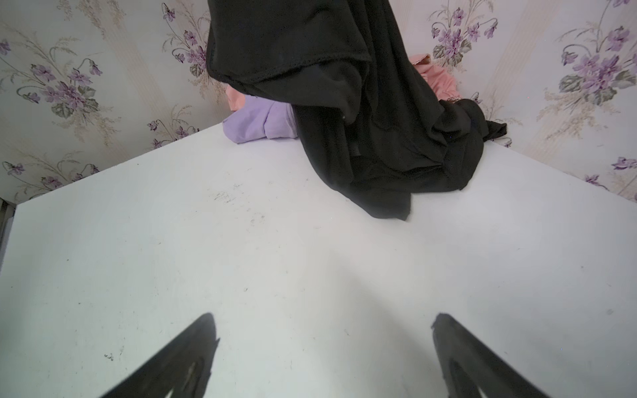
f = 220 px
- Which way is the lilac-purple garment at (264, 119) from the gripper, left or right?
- left
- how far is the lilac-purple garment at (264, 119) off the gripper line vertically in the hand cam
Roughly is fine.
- up by 2 cm
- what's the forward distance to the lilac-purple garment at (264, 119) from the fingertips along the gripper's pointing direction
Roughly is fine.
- around 38 cm
